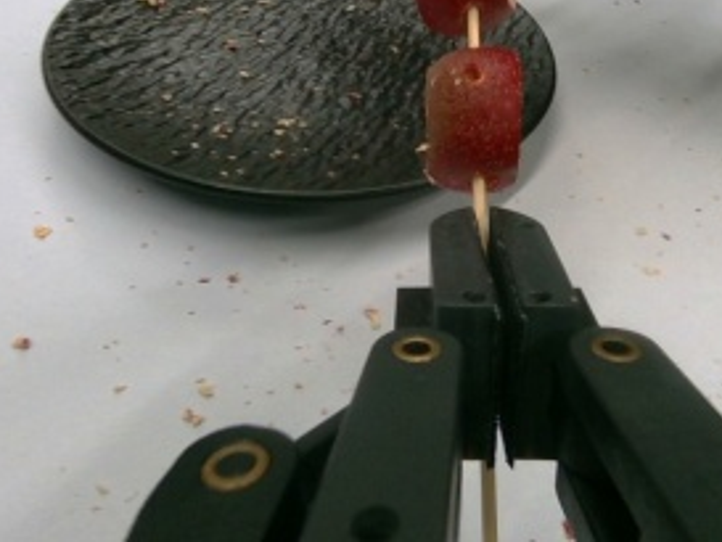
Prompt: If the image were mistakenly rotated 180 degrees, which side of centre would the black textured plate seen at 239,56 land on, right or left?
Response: right

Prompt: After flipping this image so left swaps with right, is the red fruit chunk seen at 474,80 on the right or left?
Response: left

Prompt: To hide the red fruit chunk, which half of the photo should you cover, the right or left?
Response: right

